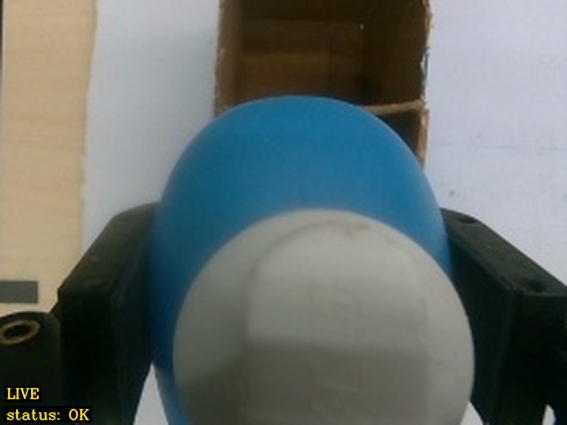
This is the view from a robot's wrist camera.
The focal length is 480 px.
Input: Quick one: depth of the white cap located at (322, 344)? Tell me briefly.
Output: Roughly 2.4 inches.
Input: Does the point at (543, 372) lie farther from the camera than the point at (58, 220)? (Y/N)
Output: N
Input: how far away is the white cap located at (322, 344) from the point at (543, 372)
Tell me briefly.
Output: 1.6 inches or so.
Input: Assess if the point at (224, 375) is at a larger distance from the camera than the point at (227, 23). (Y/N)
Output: N
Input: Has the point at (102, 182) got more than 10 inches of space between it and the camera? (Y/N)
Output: Y
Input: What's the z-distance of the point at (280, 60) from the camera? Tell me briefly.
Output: 15.0 inches, roughly.
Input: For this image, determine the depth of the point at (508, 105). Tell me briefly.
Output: Roughly 15.2 inches from the viewpoint.
